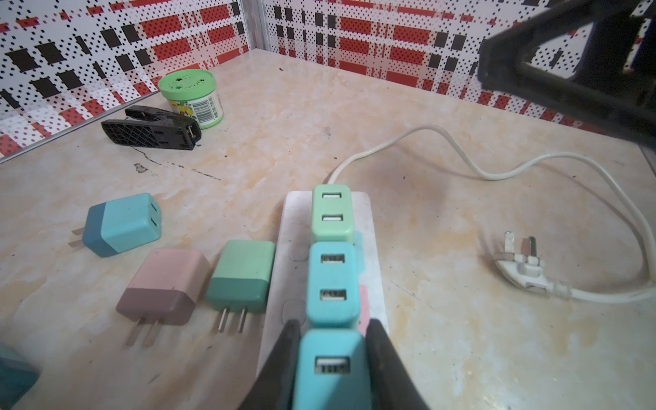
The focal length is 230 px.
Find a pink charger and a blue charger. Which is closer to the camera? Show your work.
Pink charger: at (160, 295), depth ≈ 15.5 cm
Blue charger: at (333, 288), depth ≈ 11.1 cm
Comparison: 11.1 < 15.5
Closer: blue charger
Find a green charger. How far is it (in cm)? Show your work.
Position in the image: (237, 289)
Endpoints: (210, 280), (267, 290)
Apparent size = sqrt((267 - 210)^2 + (290 - 280)^2) = 58 px
Physical size ≈ 4.1 cm
Depth = focal length * physical size / apparent size = 230 * 4.1 / 58 = 16.3 cm
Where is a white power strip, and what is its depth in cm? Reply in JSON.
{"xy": [288, 288], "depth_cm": 15.7}
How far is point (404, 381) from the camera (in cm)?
6.3
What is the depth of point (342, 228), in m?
0.132
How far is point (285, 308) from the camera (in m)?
0.149
